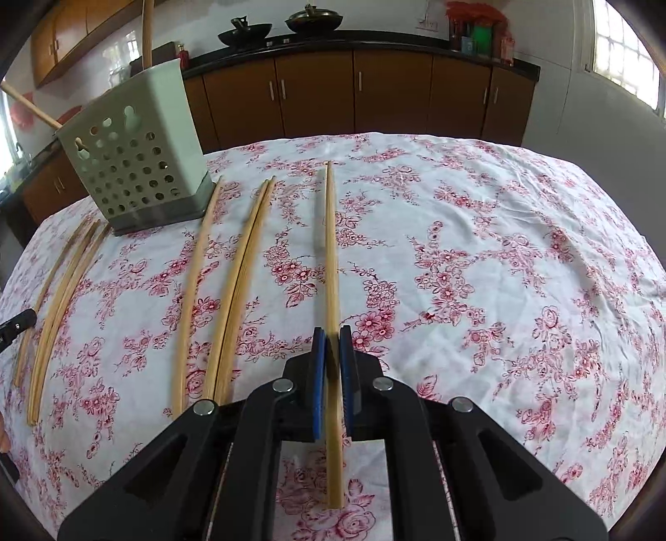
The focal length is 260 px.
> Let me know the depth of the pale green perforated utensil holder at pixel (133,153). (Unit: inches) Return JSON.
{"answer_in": 6}
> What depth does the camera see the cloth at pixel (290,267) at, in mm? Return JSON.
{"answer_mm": 161}
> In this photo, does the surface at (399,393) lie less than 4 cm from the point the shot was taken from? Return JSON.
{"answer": false}
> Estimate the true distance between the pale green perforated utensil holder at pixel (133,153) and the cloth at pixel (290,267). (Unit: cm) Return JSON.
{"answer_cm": 16}
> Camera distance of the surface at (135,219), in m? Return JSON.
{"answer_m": 0.19}
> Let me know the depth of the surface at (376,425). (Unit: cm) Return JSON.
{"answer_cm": 6}
